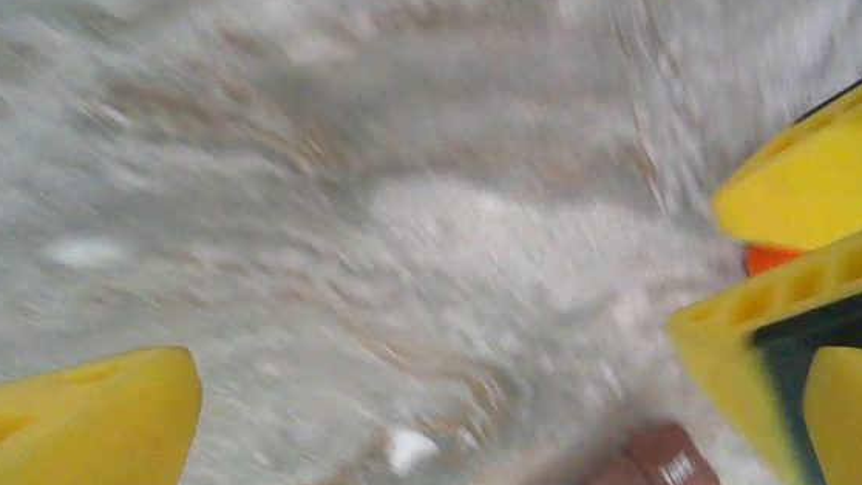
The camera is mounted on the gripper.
sensor-to-white pill distance:
27.9 centimetres.
the white pill width:
2.0 centimetres.
